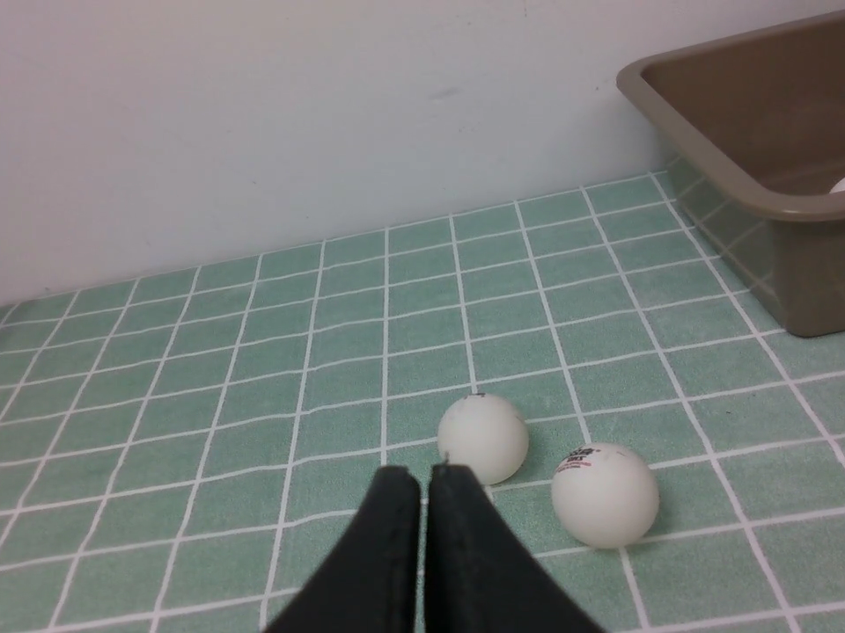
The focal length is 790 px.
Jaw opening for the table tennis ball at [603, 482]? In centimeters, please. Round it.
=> It measures about 4 centimeters.
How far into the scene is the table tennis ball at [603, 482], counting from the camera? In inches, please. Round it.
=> 11 inches from the camera.
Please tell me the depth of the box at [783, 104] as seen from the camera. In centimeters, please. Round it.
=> About 49 centimeters.
